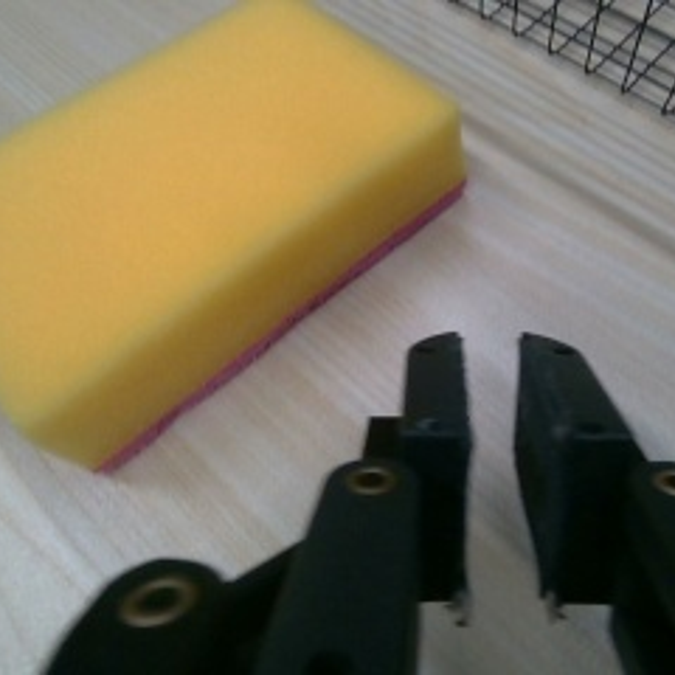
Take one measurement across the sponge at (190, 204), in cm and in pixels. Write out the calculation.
Actual size ≈ 7.1 cm
Endpoints: (107, 82), (279, 332)
Size in the image = √((279 − 107)² + (332 − 82)²) = 303 px
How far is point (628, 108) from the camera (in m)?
0.170
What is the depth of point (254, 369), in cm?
13.9
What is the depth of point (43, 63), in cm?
19.1
